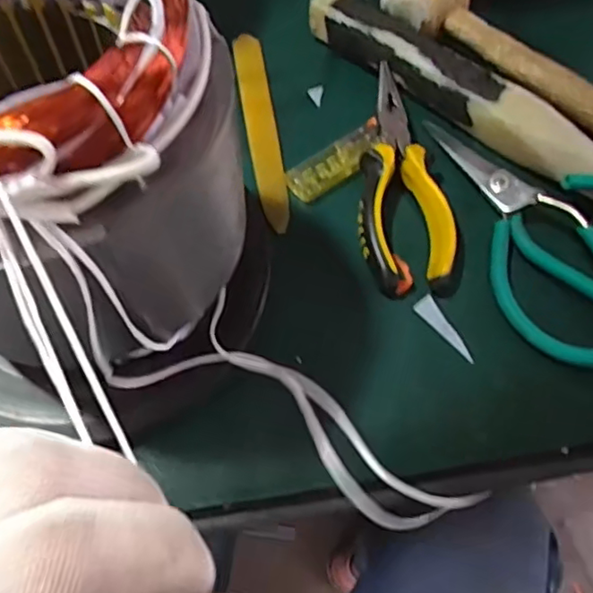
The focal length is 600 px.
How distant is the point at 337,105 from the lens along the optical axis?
1.334 ft

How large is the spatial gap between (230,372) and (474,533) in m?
0.273

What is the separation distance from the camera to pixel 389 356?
1.054 feet

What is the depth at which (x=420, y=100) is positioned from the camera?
0.402 meters

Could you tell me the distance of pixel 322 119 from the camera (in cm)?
40.0

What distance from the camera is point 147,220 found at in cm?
23.5

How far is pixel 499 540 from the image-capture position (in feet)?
1.522

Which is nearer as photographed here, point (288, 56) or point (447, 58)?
point (447, 58)

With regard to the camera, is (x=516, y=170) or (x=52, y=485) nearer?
(x=52, y=485)

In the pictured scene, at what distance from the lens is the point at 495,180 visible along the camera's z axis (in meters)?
0.361

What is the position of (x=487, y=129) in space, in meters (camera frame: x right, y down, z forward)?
(0.117, -0.102, 0.369)

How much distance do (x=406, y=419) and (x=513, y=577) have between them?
24.1 cm

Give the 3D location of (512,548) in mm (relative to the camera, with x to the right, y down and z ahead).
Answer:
(167, 195, 467)

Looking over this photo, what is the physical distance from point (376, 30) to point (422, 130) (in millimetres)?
71

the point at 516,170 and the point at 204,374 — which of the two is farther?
the point at 516,170

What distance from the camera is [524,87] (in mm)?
380

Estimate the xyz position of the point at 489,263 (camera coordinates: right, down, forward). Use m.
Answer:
(0.110, -0.019, 0.343)

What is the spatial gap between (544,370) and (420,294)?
75mm

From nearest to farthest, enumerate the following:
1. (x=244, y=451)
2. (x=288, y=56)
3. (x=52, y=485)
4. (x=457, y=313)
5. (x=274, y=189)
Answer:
1. (x=52, y=485)
2. (x=244, y=451)
3. (x=457, y=313)
4. (x=274, y=189)
5. (x=288, y=56)

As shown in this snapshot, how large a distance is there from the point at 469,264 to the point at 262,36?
0.222 meters

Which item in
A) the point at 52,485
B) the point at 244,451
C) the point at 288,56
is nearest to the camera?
the point at 52,485

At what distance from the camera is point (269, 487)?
0.289 metres

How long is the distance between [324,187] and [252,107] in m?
0.076
